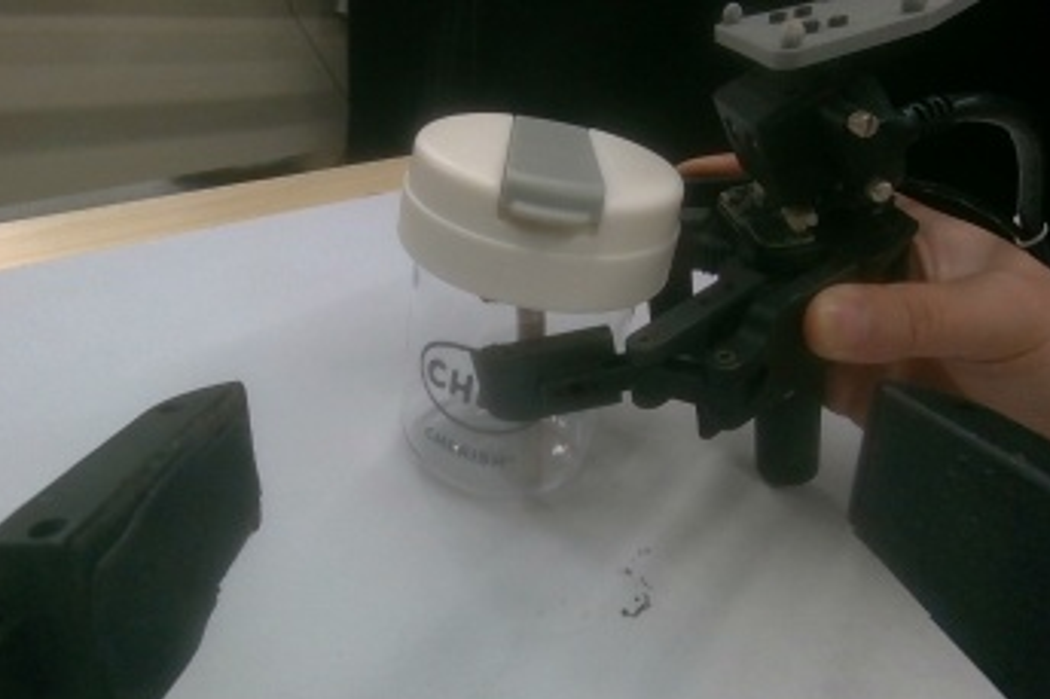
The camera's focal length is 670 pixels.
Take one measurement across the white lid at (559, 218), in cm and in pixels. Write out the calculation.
Real size: about 7.6 cm
Opposite edges: (404, 186), (676, 243)
Size in pixels = sqrt((676 - 404)^2 + (243 - 186)^2) = 278 px
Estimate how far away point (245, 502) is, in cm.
8.5
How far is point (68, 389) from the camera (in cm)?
25.2
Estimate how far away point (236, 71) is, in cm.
155.1
